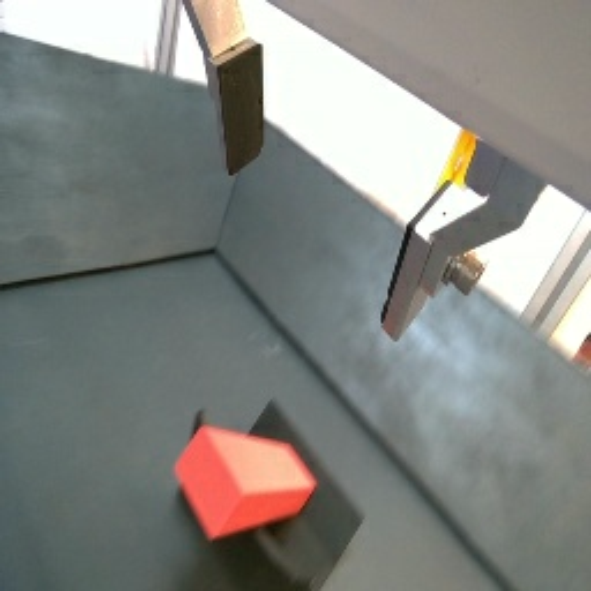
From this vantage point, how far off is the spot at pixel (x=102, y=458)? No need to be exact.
12 in
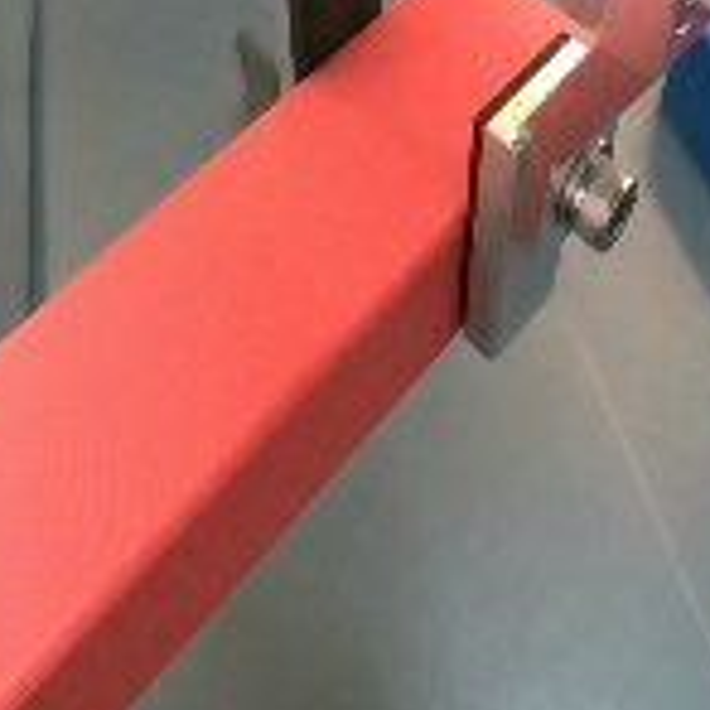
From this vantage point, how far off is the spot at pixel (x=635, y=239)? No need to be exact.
15 in
